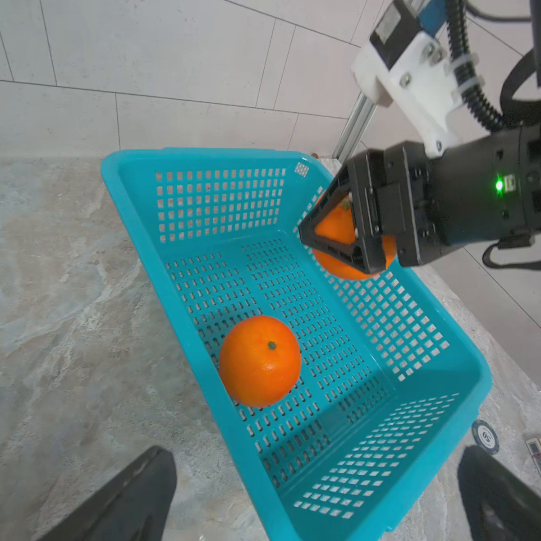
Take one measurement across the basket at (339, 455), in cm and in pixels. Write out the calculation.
Actual size: about 35.5 cm
Edges: (239, 149), (406, 512)
Size in pixels = sqrt((406 - 239)^2 + (512 - 149)^2) = 400 px
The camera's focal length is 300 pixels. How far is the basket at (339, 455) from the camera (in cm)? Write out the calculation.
Distance from the camera = focal length * actual size / size in pixels = 300 * 35.5 / 400 = 26.6 cm
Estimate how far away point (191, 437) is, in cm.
26.1
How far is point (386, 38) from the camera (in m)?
0.173
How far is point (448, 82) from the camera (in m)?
0.166
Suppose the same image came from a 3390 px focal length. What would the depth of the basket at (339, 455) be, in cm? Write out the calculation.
Distance from the camera = focal length * actual size / size in pixels = 3390 * 35.5 / 400 = 300.9 cm
